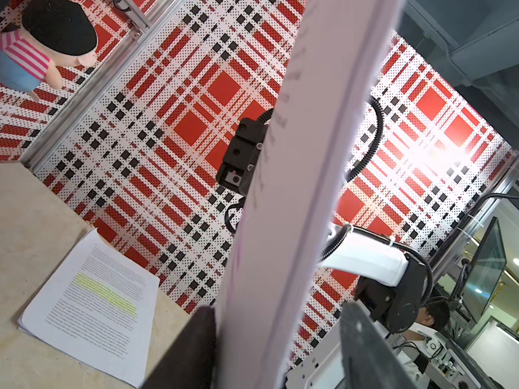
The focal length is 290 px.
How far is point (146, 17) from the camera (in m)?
0.739
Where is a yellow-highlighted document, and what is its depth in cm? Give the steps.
Location: (90, 312)
Opposite edges: (51, 276), (151, 329)
Size in the image = sqrt((151 - 51)^2 + (329 - 276)^2) = 113 px
Real size: about 21.2 cm
Depth = focal length * real size / size in the image = 290 * 21.2 / 113 = 54.4 cm
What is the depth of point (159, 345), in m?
0.588
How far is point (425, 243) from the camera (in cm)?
84.1
